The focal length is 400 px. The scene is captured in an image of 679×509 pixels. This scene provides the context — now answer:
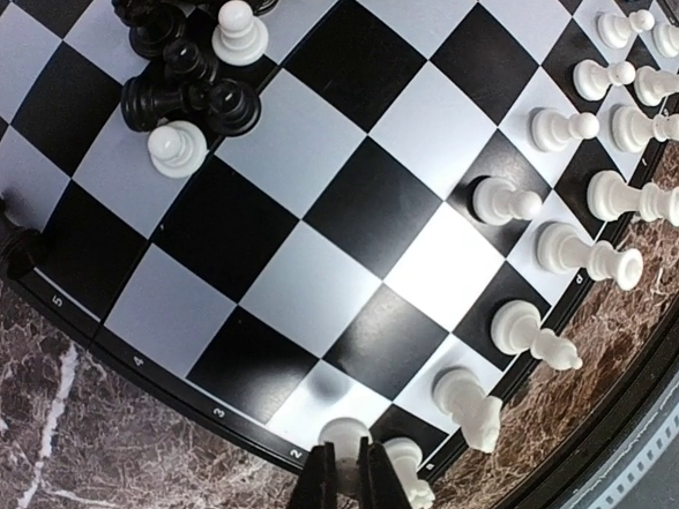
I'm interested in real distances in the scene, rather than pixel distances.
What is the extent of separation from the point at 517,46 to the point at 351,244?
89 millimetres

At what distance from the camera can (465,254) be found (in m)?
0.124

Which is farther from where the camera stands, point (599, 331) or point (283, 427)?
point (599, 331)

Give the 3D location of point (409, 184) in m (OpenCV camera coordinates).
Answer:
(0.021, -0.021, 0.116)

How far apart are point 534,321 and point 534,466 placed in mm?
114

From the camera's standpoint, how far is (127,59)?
9.5 cm

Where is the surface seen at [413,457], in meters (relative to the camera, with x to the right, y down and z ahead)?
(0.027, 0.074, 0.130)

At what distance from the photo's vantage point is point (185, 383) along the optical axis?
117 mm

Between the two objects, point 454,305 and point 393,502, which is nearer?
point 393,502

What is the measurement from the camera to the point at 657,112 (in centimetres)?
13.1

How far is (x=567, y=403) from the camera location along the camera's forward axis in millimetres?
171

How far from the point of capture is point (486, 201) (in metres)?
0.116

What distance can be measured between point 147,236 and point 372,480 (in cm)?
8.8

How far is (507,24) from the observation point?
0.112 m

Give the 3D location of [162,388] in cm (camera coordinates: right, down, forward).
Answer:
(-5.8, 4.4, 11.6)

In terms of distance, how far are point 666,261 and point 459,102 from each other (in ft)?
0.535

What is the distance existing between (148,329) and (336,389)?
63mm

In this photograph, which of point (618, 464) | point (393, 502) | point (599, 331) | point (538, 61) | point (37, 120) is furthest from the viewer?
point (618, 464)

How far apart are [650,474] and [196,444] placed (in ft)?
1.057

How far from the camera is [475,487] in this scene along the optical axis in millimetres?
171

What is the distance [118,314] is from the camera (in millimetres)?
109

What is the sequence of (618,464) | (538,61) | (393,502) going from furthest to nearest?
(618,464)
(538,61)
(393,502)

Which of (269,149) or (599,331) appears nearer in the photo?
(269,149)
